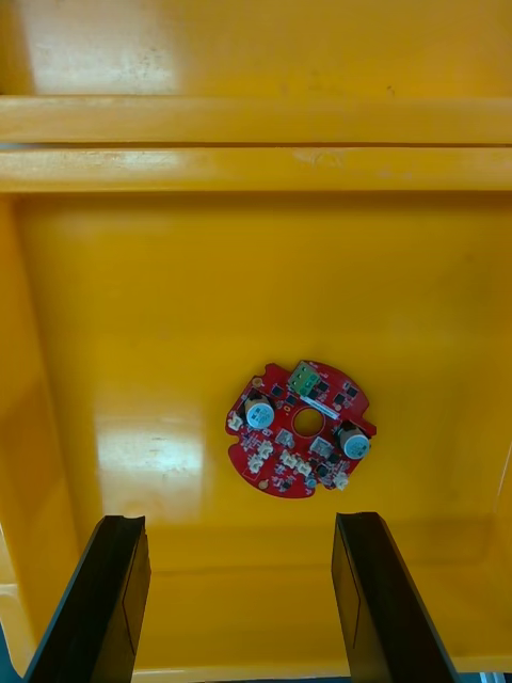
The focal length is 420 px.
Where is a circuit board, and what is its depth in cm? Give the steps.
Position in the image: (300, 429)
Edges: (261, 490), (336, 370)
Span in the image = √((336 − 261)² + (490 − 370)²) = 142 px
Physical span ≈ 9.0 cm
Depth = focal length × physical span ÷ span in the image = 420 × 9.0 ÷ 142 = 26.6 cm
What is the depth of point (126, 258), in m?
0.228
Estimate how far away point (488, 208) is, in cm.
22.4
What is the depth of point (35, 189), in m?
0.155
